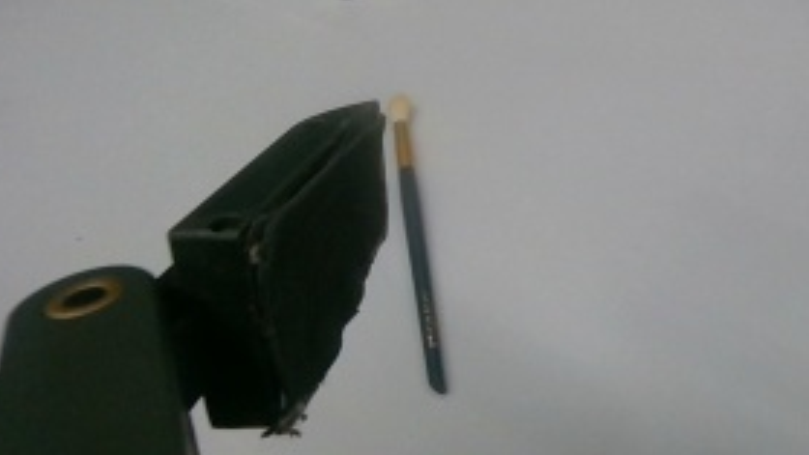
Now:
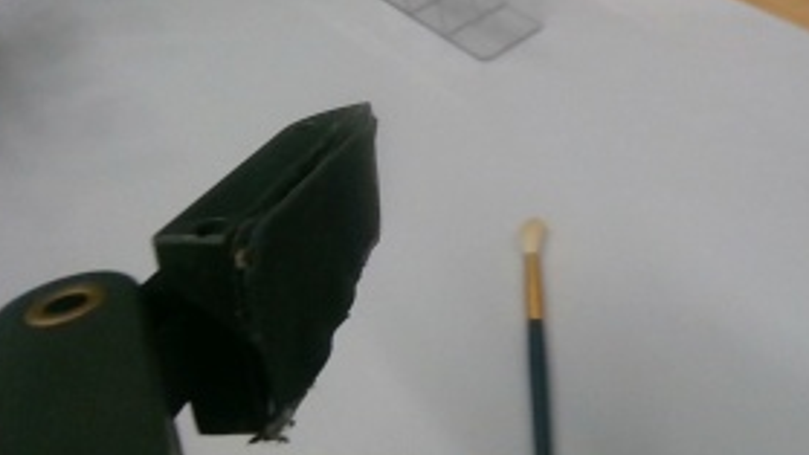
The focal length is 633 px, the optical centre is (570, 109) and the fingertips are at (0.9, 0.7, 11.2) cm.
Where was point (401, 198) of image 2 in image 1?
[285, 117]
